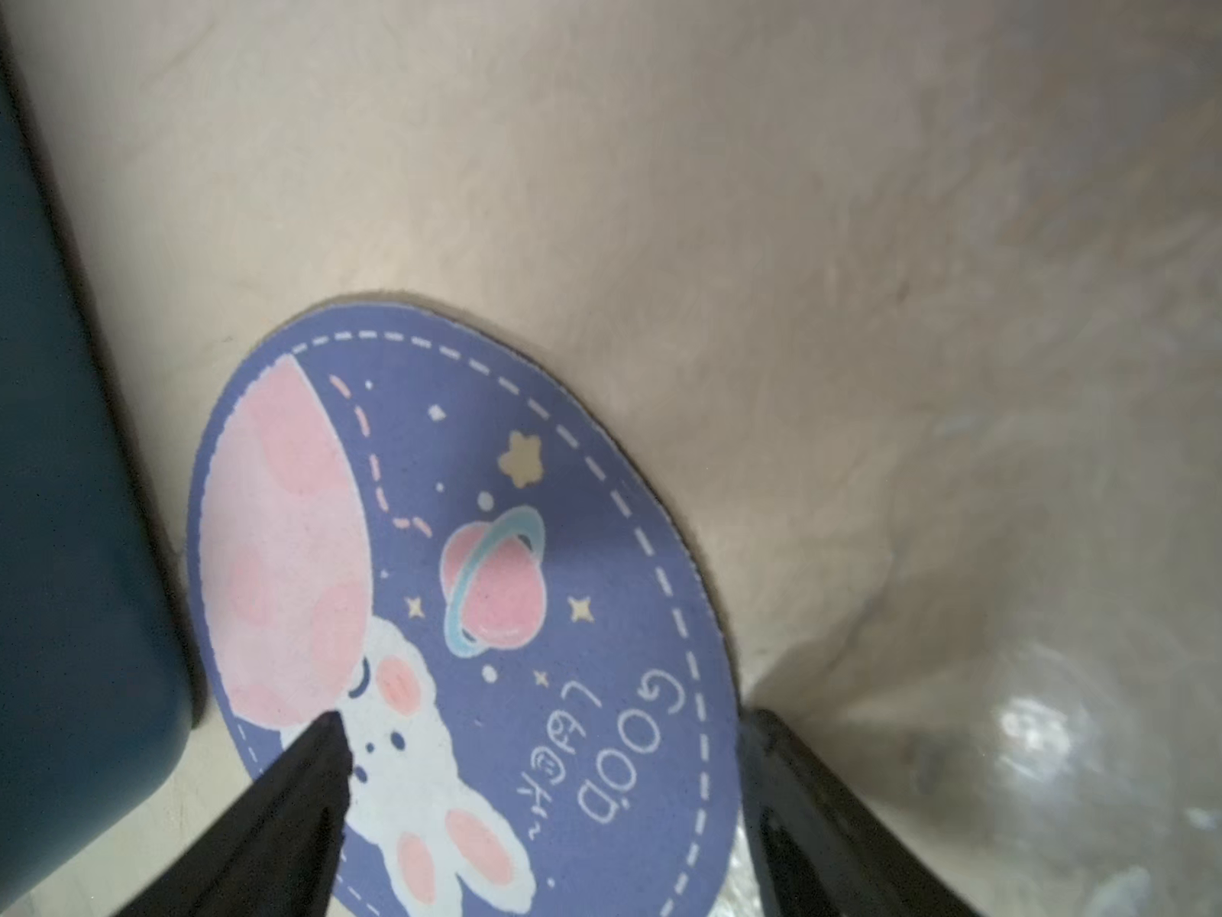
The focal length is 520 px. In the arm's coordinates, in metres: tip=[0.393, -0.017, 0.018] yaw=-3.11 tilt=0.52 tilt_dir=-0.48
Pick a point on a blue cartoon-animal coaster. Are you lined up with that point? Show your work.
Blue cartoon-animal coaster: at (444, 578)
Going straight down, the gripper lands at: (566, 721)
Offset right in the image ≈ -0.029 m
Offset up in the image ≈ 0.023 m
Image right, in the arm's axes = (cos(yaw), sin(yaw)) = (cos(-3.11), sin(-3.11)) = (-1.000, -0.032)
Image up, in the arm's axes = (-sin(yaw), cos(yaw)) = (0.032, -1.000)
Move = offset right × image right + offset up × image up = -0.029 × (-1.000, -0.032) + 0.023 × (0.032, -1.000) = (0.030, -0.022) m
Target = tip + move = (0.393, -0.017) + (0.030, -0.022) = (0.423, -0.039) m
Length of the move = √(0.030² + (-0.022)²) = 0.037 m
Lined up (within 0.02 m)? 0.037 ≥ 0.02, so no
